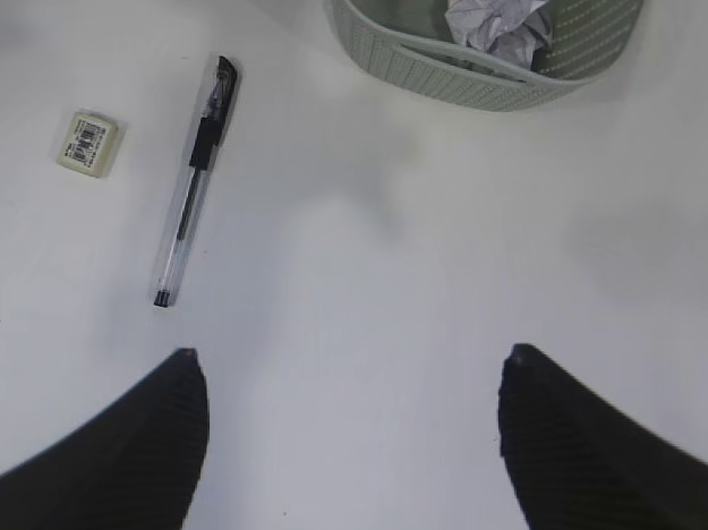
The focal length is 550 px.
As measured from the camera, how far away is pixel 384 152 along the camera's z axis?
1.117 feet

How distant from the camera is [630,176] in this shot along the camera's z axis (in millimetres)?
354

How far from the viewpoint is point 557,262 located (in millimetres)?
348

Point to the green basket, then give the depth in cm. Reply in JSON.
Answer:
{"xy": [468, 80], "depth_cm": 27.5}

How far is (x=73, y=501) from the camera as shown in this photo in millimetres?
68

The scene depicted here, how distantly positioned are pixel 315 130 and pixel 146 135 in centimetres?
9.9

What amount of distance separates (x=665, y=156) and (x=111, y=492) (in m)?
0.38

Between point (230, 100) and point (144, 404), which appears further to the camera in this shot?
point (230, 100)

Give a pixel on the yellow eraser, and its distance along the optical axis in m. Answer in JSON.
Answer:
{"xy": [86, 144], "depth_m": 0.313}

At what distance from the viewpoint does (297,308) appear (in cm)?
33.2

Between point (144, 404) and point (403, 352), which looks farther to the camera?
point (403, 352)

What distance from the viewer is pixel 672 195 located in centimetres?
35.6

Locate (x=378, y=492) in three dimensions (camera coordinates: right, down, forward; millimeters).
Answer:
(15, 133, 333)

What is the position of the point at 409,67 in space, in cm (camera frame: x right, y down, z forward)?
(2.9, -10.2, 28.4)

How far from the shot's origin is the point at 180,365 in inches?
4.20

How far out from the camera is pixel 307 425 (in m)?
0.33

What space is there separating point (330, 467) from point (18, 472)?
0.27 meters

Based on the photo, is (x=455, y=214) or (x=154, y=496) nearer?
(x=154, y=496)

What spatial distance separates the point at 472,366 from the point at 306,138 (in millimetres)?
172
